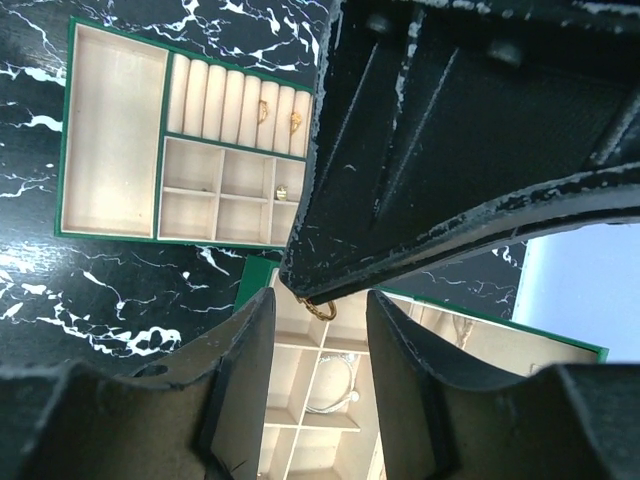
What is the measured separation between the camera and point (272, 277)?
1.071 feet

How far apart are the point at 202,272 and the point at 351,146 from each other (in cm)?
28.9

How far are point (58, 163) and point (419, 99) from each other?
305mm

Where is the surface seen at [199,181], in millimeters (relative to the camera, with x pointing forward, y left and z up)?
(342, 109, 55)

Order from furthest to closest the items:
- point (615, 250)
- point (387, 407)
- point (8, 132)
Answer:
point (615, 250) → point (8, 132) → point (387, 407)

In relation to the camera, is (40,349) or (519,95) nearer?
(519,95)

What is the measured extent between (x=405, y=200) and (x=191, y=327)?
1.033ft

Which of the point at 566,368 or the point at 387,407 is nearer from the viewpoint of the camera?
the point at 566,368

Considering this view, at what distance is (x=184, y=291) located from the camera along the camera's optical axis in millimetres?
351

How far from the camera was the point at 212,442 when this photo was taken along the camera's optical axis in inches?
2.50

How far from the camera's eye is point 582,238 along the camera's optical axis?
57.5 cm

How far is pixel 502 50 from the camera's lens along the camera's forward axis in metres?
0.072

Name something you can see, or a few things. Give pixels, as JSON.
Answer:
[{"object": "hanging gold ring", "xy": [322, 308]}]

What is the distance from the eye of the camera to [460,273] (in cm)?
53.9

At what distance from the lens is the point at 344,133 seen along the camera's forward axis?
10.1cm

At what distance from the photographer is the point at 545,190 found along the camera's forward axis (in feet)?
0.208

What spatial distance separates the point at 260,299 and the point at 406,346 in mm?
54

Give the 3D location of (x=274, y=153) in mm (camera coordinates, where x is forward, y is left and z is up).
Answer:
(357, 45, 83)
